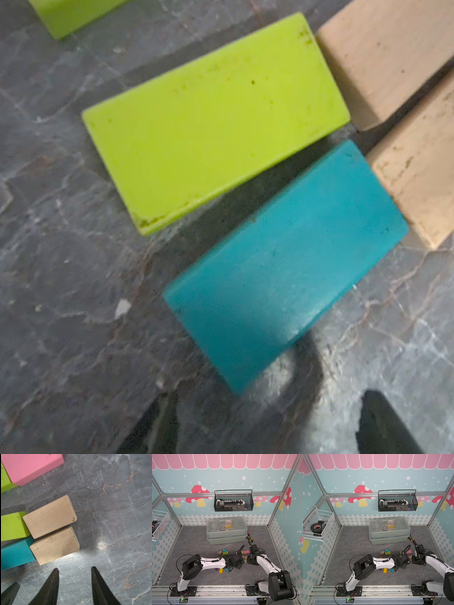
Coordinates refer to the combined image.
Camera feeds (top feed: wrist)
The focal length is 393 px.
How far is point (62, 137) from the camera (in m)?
0.100
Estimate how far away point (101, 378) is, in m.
0.099
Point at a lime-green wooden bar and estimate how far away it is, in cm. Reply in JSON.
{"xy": [215, 120], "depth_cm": 9.5}
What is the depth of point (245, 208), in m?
0.110
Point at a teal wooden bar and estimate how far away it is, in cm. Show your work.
Location: (286, 264)
Edge pixels: (198, 345), (383, 188)
Apparent span = √((383 − 198)² + (345 − 188)²) = 243 px
Physical span ≈ 6.0 cm
Depth = focal length × physical span / apparent span = 393 × 6.0 / 243 = 9.7 cm
